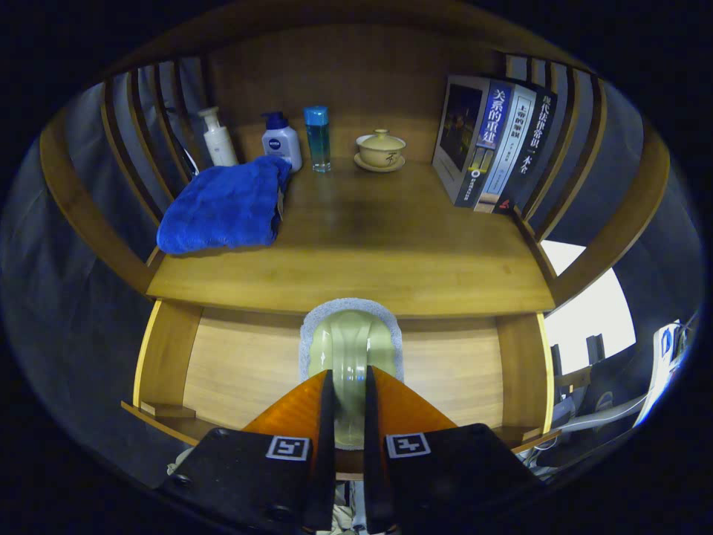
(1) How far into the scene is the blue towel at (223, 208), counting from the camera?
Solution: 9.9 inches
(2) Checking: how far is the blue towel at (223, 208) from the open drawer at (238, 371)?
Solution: 10.4 inches
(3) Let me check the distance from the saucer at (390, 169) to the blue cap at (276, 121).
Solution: 8.4 inches
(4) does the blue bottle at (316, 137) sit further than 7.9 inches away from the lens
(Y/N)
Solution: Y
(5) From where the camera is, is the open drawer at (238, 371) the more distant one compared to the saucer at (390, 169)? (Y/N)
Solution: N
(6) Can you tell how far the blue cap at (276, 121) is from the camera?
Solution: 12.2 inches
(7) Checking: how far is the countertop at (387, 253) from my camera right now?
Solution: 11.2 inches
